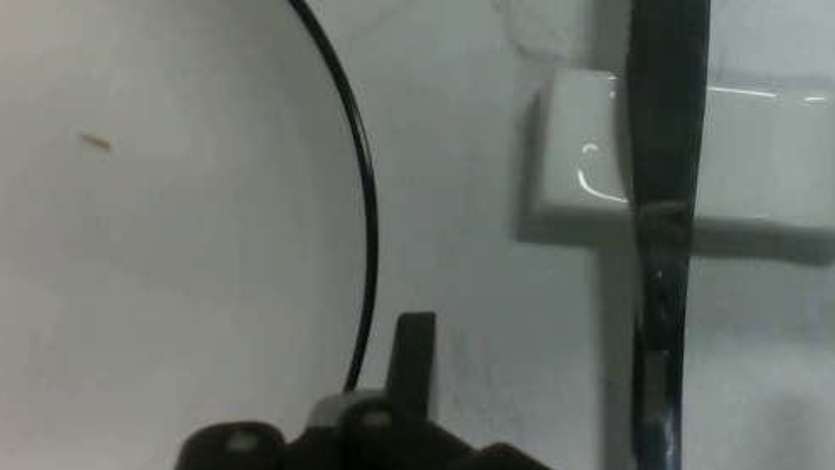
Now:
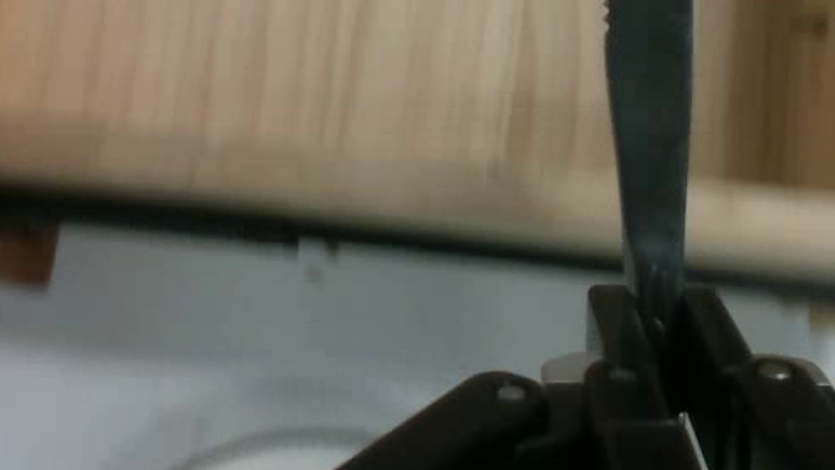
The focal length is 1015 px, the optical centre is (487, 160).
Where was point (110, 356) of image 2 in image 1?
out of view
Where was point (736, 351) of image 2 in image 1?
on the gripper
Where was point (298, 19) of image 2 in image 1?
out of view
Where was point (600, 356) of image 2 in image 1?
on the gripper
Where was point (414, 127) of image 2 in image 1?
out of view
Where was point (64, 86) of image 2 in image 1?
out of view
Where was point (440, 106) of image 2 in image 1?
out of view
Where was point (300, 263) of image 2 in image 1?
out of view
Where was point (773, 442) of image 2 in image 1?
on the gripper
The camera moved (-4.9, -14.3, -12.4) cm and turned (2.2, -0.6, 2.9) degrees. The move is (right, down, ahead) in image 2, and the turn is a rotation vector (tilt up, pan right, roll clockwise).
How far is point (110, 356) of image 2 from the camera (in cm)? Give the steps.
Match in image 1: out of view, so can't triangulate
Estimated depth ≈ 38.6 cm
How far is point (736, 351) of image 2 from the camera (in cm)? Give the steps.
Match in image 1: it moves with the camera, so can't triangulate
Estimated depth ≈ 15.0 cm
